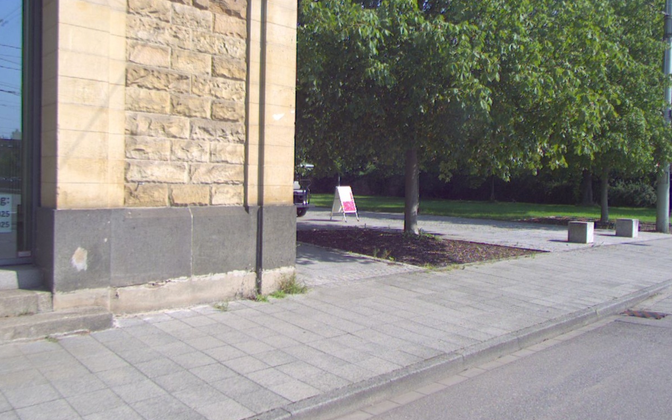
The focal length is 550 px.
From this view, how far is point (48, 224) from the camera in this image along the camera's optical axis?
16.6 feet

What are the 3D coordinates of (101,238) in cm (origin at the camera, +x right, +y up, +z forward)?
(-224, -26, 514)

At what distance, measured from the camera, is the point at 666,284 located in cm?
903

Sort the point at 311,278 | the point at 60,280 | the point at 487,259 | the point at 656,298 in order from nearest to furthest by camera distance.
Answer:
1. the point at 60,280
2. the point at 311,278
3. the point at 656,298
4. the point at 487,259

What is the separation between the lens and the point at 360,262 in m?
9.15

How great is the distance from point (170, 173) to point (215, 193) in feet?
1.99

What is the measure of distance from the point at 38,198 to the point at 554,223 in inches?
713

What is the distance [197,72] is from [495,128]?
6.19m

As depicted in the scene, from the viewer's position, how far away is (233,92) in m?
6.34

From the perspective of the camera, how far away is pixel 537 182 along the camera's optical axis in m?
40.4

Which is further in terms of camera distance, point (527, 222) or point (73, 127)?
point (527, 222)

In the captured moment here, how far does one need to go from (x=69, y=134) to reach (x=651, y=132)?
63.9 feet

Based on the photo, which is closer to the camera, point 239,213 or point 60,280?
point 60,280

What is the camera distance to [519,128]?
1069 cm

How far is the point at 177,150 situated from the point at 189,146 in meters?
0.16

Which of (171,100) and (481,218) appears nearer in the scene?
(171,100)

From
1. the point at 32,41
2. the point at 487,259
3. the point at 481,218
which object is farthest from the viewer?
the point at 481,218

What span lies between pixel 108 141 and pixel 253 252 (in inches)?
83.4

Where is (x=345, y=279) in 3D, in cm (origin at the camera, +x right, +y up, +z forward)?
(11, -92, 777)

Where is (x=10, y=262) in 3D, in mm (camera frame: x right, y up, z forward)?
(-3115, -484, 5104)

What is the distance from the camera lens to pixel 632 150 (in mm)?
18626

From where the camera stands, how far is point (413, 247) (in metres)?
11.1

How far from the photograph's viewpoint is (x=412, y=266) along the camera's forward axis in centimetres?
902
